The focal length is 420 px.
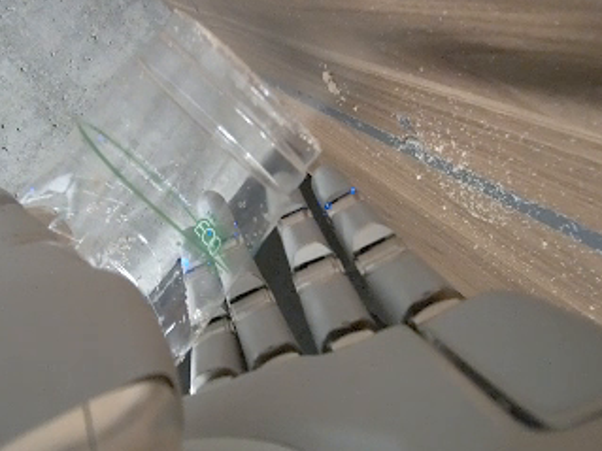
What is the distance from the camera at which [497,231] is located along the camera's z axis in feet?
1.135

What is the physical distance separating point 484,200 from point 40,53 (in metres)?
0.767

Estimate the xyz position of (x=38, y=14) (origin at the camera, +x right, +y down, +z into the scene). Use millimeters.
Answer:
(-468, -349, 689)

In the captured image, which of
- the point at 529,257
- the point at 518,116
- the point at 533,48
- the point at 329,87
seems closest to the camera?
the point at 533,48

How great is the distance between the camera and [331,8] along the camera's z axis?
298 millimetres

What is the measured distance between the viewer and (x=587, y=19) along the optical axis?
0.557ft

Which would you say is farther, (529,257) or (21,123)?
(21,123)

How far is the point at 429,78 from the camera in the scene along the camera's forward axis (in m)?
0.269

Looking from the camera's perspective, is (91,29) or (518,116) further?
(91,29)

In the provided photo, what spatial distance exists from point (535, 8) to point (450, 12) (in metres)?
0.043

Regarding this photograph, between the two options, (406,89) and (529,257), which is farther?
(529,257)

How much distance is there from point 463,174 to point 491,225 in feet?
0.171

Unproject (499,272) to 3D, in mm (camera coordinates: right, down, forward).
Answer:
(163, 39, 407)

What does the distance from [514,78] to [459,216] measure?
182 mm

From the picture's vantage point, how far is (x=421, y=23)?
0.783 ft

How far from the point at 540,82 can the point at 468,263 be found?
27.0cm

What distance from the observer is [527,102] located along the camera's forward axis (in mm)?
222

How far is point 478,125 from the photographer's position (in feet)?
0.872

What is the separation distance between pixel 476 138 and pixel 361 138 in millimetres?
169

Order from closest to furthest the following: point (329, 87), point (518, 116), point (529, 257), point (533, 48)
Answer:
point (533, 48), point (518, 116), point (529, 257), point (329, 87)

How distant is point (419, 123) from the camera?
320 mm

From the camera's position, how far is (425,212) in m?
0.450

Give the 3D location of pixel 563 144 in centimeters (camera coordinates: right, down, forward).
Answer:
(11.5, -3.3, 22.5)
